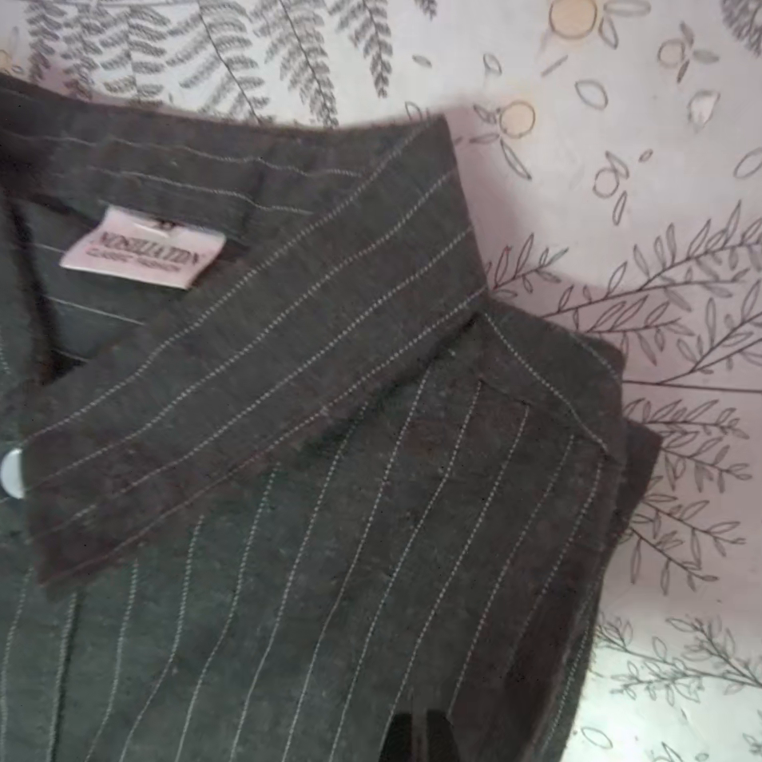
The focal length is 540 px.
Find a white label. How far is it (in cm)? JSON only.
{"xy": [137, 247], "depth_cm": 13.8}
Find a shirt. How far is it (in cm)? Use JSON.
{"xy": [340, 466], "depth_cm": 12.5}
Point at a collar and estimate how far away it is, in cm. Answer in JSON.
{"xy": [345, 280], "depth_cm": 12.1}
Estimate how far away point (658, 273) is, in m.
0.127
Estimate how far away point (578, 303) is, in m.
0.132
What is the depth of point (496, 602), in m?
0.127
